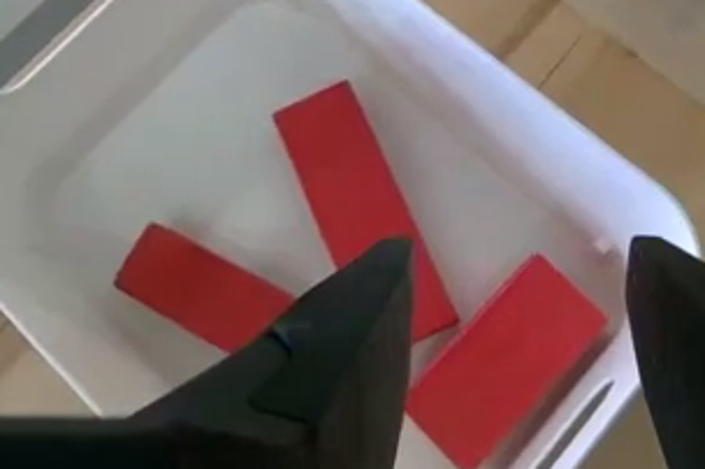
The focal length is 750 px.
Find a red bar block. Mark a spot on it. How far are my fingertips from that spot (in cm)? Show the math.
Where the fingertips would meet: at (534, 275), depth ≈ 11.0 cm
Red bar block: at (518, 347), depth ≈ 22.0 cm
Ahead = object depth - fingertip depth = 22.0 - 11.0 = 11.0 cm
Right of the fingertips ≈ 0.6 cm
Down from the fingertips ≈ 4.0 cm
Straight-line distance = √(ahead² + right² + down²) = √(11.0² + 0.6² + 4.0²) = 11.7 cm
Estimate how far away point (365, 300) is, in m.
0.082
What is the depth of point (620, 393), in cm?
17.7
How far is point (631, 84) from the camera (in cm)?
27.6
